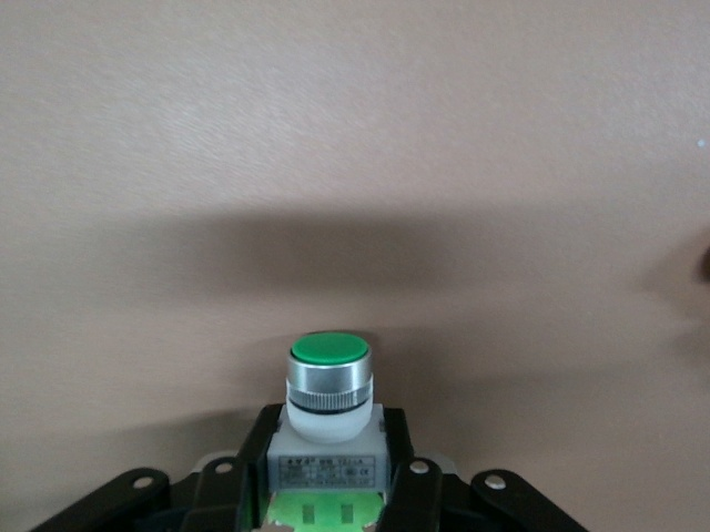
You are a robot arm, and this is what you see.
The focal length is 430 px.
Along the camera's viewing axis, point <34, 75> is 13 cm out.
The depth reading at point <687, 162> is 15 cm.
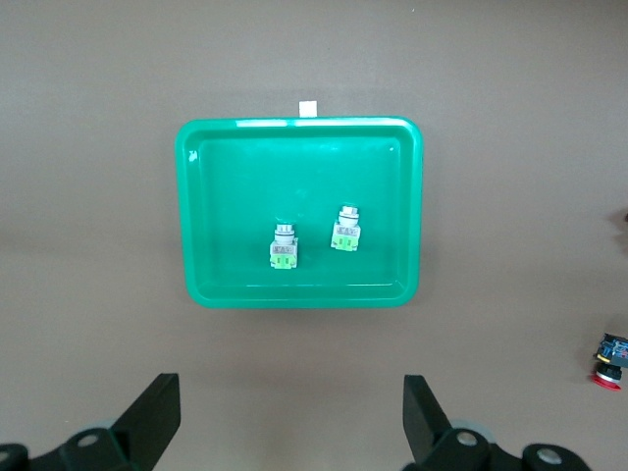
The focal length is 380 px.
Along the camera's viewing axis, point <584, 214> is 55 cm out.
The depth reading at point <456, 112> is 52 cm.
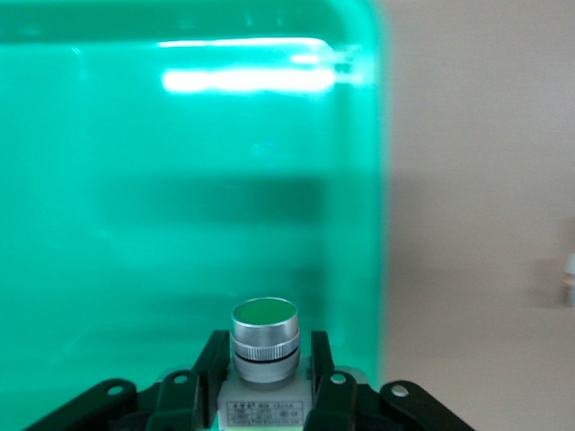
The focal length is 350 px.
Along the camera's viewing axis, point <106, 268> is 22 cm out.
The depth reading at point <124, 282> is 22 cm.
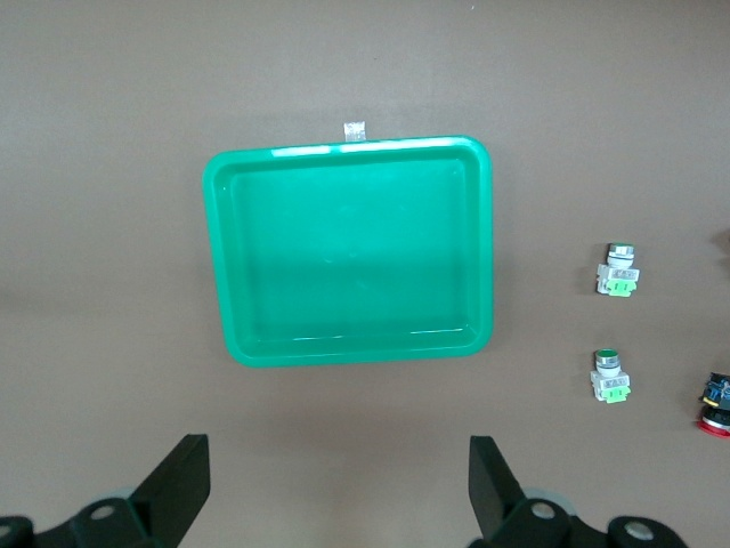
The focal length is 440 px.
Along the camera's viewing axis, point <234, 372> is 59 cm out.
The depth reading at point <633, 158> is 52 cm.
